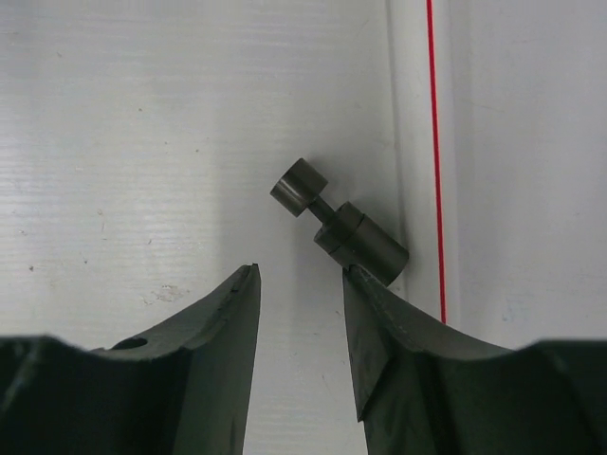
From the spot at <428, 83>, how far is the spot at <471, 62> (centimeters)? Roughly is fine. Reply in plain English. The straight-line distance between the spot at <428, 83> and the spot at <471, 62> is 4 centimeters.
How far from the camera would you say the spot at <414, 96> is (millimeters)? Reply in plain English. Relative to the camera, the spot at <414, 96> sits at a depth of 172 millimeters.
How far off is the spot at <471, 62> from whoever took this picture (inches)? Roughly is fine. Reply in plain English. From the lens, the spot at <471, 62> is about 7 inches away.
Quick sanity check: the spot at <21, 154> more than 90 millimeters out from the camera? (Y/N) Y
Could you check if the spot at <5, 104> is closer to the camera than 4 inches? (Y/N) N
